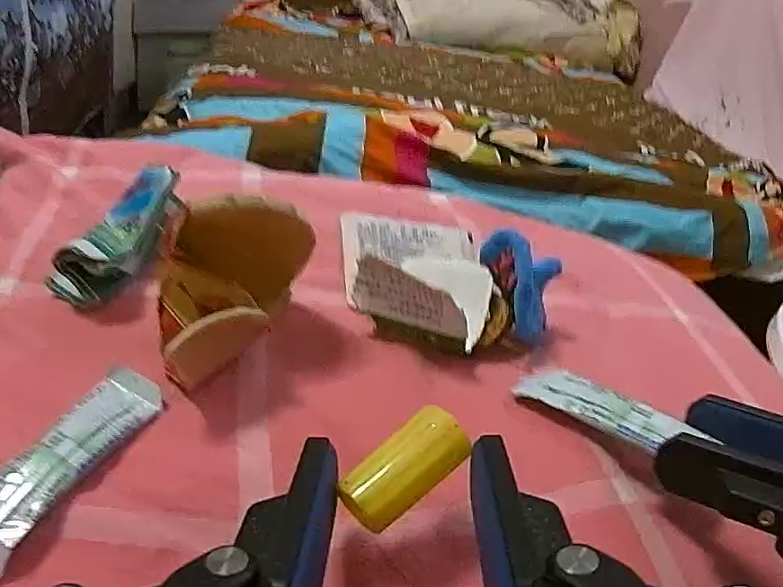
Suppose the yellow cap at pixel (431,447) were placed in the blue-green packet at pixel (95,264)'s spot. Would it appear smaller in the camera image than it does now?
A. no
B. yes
B
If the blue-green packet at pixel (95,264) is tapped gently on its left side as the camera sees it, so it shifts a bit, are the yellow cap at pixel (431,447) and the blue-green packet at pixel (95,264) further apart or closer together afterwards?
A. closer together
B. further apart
A
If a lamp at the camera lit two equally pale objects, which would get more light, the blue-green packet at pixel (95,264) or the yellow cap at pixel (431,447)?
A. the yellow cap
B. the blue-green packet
A
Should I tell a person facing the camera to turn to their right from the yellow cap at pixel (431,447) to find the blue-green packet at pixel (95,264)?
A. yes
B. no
A
